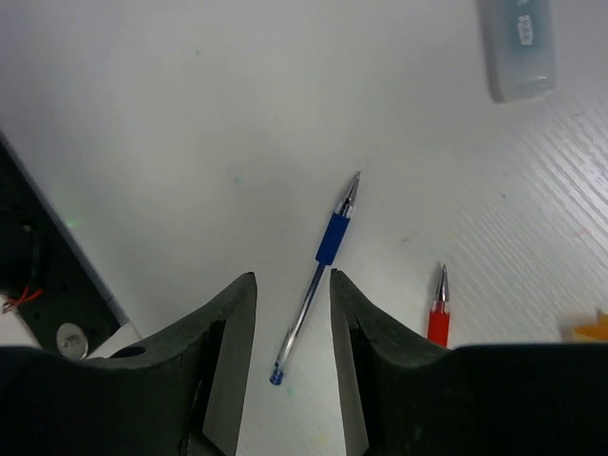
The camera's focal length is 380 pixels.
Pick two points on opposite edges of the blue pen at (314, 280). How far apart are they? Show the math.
Real span ≈ 13.6 cm
Opposite edges: (273, 383), (359, 171)
Span in the image = √((359 - 273)² + (383 - 171)²) = 229 px
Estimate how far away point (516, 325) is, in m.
0.188
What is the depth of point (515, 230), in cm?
18.3
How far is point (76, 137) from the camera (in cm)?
25.5
